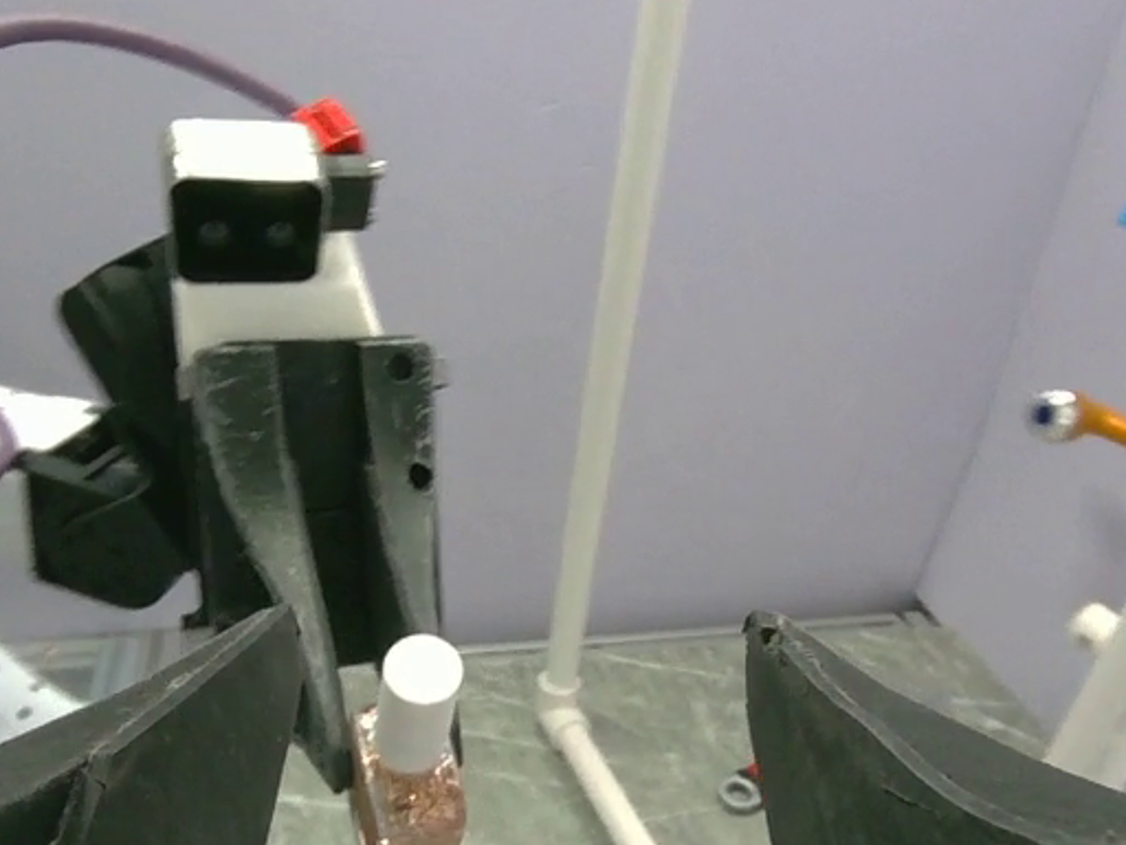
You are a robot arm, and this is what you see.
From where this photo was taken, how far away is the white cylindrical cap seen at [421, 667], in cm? Around 18.6 cm.
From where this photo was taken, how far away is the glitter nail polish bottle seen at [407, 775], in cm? Around 20.3 cm.
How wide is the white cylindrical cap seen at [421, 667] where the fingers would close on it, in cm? I'd put it at 1.5 cm.
